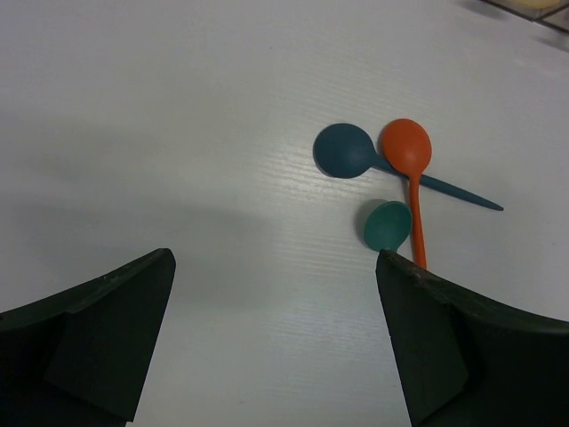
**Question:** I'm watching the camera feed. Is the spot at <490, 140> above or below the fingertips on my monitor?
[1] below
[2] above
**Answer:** 2

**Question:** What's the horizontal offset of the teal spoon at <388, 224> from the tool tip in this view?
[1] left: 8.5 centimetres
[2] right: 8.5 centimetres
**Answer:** 2

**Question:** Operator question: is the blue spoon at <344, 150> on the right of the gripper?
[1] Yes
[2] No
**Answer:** 1

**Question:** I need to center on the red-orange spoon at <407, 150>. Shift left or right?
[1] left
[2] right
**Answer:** 2

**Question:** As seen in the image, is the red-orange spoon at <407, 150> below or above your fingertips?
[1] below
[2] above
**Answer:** 2

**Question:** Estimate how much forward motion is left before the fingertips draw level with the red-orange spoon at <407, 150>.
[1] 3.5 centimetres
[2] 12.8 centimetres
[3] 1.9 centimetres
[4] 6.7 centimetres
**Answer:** 2

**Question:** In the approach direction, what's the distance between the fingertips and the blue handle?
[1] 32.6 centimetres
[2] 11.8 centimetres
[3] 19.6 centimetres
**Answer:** 2

